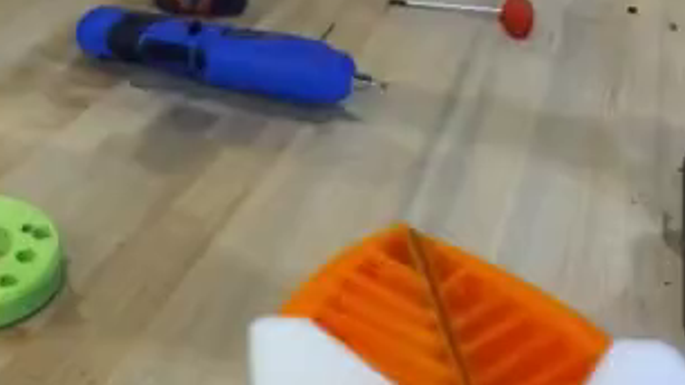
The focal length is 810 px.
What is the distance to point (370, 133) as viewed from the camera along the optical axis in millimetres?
568

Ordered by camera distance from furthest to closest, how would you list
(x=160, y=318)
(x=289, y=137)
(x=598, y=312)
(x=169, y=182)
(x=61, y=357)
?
(x=289, y=137) → (x=169, y=182) → (x=598, y=312) → (x=160, y=318) → (x=61, y=357)

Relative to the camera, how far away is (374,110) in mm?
596

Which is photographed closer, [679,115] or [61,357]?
[61,357]

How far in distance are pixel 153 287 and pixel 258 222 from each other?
8.2cm

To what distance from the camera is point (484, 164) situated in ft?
1.823

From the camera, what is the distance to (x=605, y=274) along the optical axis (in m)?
0.476

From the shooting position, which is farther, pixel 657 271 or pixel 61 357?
pixel 657 271

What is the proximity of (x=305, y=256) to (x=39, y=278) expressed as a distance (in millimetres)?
145

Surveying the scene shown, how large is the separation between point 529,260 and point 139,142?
0.248 metres

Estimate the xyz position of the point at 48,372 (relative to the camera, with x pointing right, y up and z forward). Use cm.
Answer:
(-13.2, -8.1, 34.9)

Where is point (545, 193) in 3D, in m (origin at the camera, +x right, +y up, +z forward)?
(0.124, -0.001, 0.537)

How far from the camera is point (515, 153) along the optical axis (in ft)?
1.878

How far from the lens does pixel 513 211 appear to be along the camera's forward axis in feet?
1.691

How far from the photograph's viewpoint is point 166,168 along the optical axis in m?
0.496

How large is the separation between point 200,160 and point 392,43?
247 mm

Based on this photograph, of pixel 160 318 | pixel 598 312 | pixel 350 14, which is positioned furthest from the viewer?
pixel 350 14

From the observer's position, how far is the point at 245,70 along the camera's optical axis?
0.564 metres

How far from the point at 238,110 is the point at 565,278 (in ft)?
0.790

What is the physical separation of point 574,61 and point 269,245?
1.213ft

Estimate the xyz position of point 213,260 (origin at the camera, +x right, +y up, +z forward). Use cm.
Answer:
(-6.9, -3.7, 43.3)

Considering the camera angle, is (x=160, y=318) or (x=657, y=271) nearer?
(x=160, y=318)

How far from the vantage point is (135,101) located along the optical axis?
0.556 metres
